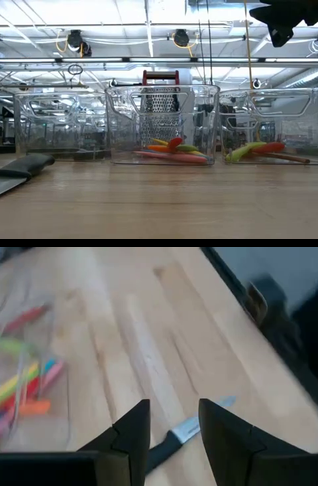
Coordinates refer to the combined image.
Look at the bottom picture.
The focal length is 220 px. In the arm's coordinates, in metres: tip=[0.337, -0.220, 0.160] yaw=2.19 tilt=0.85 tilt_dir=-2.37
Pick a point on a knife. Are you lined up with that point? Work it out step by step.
Knife: pixel (187, 433)
Spot straight below the gripper: (186, 448)
Error right in the picture ≈ 0.004 m
Error up in the picture ≈ 0.017 m
Picture right, in the arm's axes = (cos(yaw), sin(yaw)) = (cos(2.19), sin(2.19)) = (-0.580, 0.814)
Picture up, in the arm's axes = (-sin(yaw), cos(yaw)) = (-0.814, -0.580)
Move = error right × picture right + error up × picture up = 0.004 × (-0.580, 0.814) + 0.017 × (-0.814, -0.580) = (-0.016, -0.007) m
Goal = tip + move = (0.337, -0.220) + (-0.016, -0.007) = (0.321, -0.227) m
Distance to move = √((-0.016)² + (-0.007)²) = 0.017 m
Lined up (within 0.02 m)? 0.017 < 0.02, so yes
